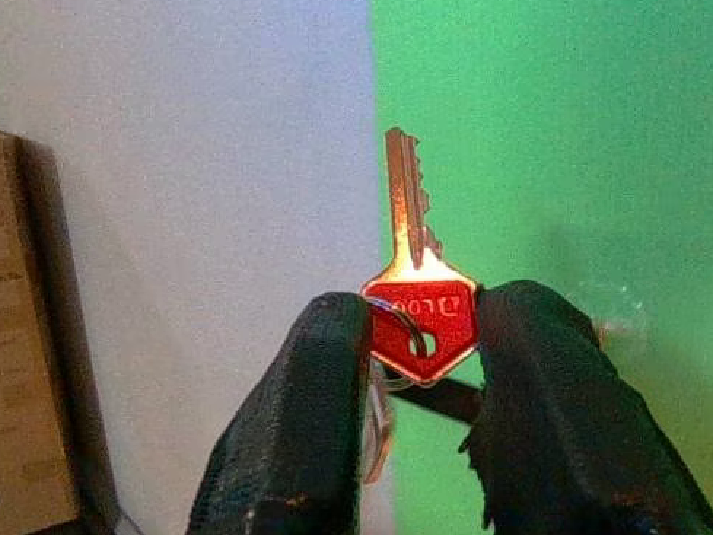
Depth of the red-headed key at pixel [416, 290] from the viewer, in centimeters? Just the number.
10.8

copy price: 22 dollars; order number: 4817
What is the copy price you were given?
The copy price is 22 dollars.

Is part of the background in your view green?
Yes, the right side of the background is green.

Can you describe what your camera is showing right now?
My dark gripper fingers are holding a key with a red head and a metal ring, over a surface that is pale on the left and green on the right, with a brown box at the left edge.

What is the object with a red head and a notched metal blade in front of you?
A key

